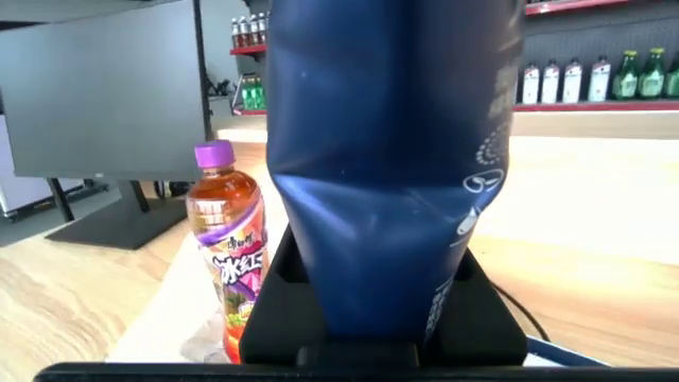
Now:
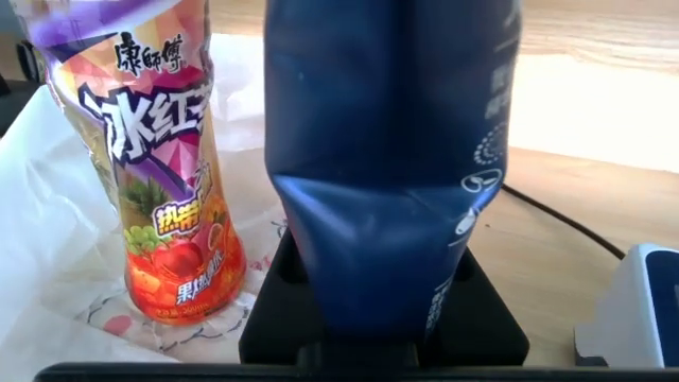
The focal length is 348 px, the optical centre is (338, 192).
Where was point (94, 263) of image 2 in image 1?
[206, 331]
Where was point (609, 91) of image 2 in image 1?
[573, 194]
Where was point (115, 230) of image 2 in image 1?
[217, 310]
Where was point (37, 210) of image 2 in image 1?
[182, 301]
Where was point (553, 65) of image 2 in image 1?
[523, 176]
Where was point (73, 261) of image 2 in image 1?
[196, 329]
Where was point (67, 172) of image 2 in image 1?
[195, 278]
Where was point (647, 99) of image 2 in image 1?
[605, 199]
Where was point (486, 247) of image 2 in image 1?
hidden
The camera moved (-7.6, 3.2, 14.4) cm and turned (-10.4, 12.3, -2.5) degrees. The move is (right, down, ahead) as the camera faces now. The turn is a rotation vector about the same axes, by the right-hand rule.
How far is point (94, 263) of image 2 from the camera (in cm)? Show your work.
Match in image 1: (206, 331)
Lens distortion: small
Corrected for the turn = (206, 331) rotated by (10.4, -12.3, 2.5) degrees = (117, 265)
Shift in x = 117 - 94 = 23 px
Pixels from centre = 117 - 338 = -221 px
Depth = (focal length * move right - pixels from centre * move ahead) / shift = (348 * (-7.6) - (-221) * 14.4) / 23 = (-2644.8 - (-3182.4)) / 23 = 537.6 / 23 = 23.4 cm
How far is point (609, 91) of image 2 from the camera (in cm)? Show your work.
Match in image 1: (573, 194)
Lens distortion: small
Corrected for the turn = (573, 194) rotated by (10.4, -12.3, 2.5) degrees = (480, 141)
Shift in x = 480 - 609 = -129 px
Pixels from centre = 480 - 338 = 142 px
Depth = (focal length * move right - pixels from centre * move ahead) / shift = (348 * (-7.6) - 142 * 14.4) / (-129) = (-2644.8 - 2044.8) / (-129) = -4689.6 / (-129) = 36.4 cm
